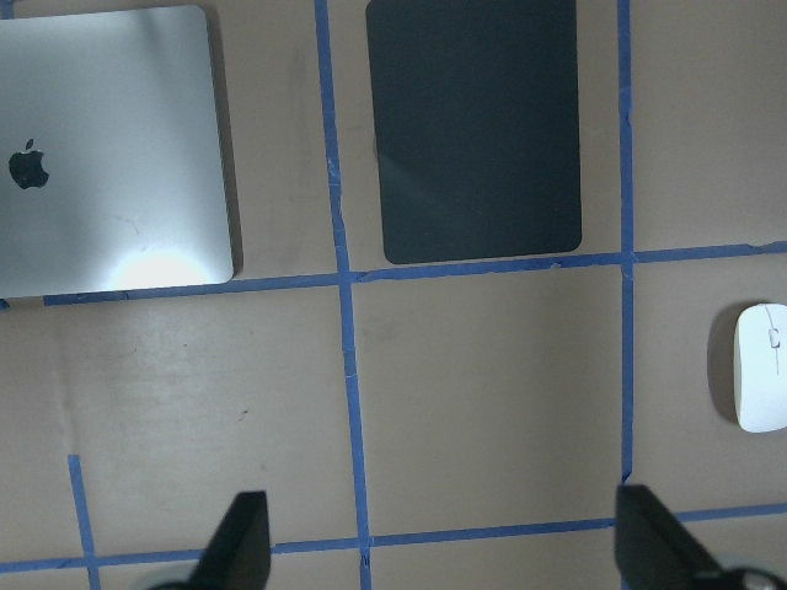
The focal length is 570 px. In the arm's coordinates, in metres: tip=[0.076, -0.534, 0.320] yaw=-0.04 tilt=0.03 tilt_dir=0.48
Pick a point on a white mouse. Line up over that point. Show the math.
White mouse: at (760, 331)
Where the gripper would land: (403, 332)
Offset right in the picture ~ 0.293 m
Offset up in the picture ~ -0.005 m
Picture right, in the arm's axes = (cos(yaw), sin(yaw)) = (cos(-0.04), sin(-0.04)) = (0.999, -0.040)
Picture up, in the arm's axes = (-sin(yaw), cos(yaw)) = (0.040, 0.999)
Move = offset right * picture right + offset up * picture up = 0.293 * (0.999, -0.040) + (-0.005) * (0.040, 0.999) = (0.293, -0.017) m
Goal = tip + move = (0.076, -0.534) + (0.293, -0.017) = (0.369, -0.551) m
Distance to move = sqrt(0.293**2 + (-0.017)**2) = 0.293 m
Already lined up (within 0.02 m)? 0.293 >= 0.02, so no
